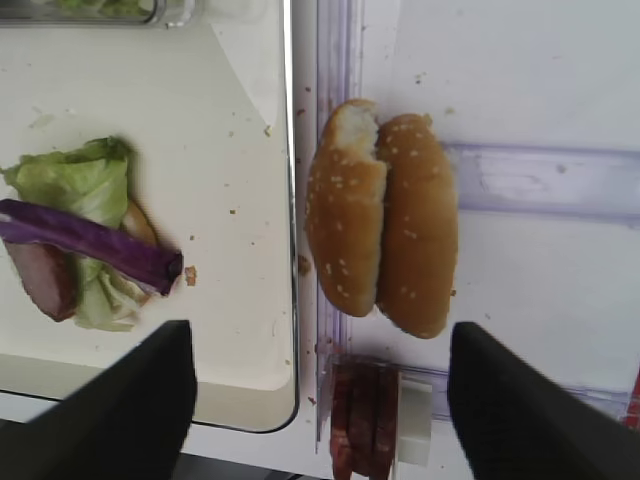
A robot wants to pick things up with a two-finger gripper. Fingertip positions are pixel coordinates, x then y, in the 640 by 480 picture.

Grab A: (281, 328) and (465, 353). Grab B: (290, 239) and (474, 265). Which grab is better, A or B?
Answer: B

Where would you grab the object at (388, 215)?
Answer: [[280, 210], [486, 229]]

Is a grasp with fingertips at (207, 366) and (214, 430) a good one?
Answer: Yes

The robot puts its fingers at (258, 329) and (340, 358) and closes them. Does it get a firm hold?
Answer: No

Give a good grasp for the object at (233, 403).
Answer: [[217, 432], [243, 368]]

